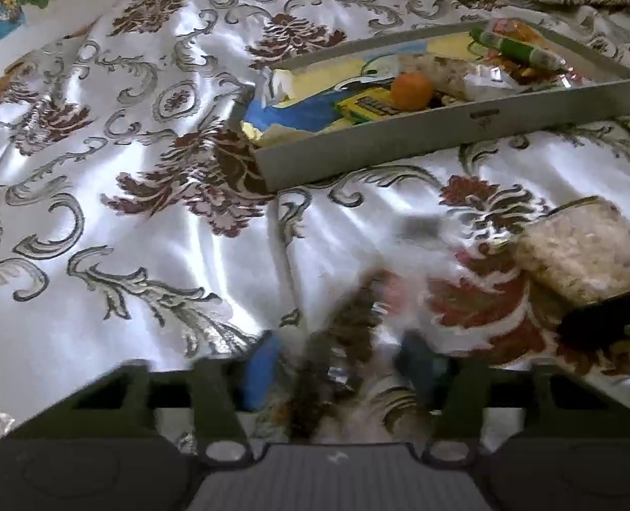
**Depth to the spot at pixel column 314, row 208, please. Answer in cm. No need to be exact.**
23 centimetres

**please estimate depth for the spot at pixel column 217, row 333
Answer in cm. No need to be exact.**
16 centimetres

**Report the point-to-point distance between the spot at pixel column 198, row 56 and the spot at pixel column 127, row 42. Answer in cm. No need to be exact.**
15 centimetres

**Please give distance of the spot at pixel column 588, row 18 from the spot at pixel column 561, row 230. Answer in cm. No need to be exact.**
46 centimetres

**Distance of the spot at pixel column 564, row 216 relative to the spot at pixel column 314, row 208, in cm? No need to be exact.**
15 centimetres

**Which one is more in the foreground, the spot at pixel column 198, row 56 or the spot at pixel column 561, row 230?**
the spot at pixel column 561, row 230

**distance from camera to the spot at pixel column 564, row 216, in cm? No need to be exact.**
17 centimetres

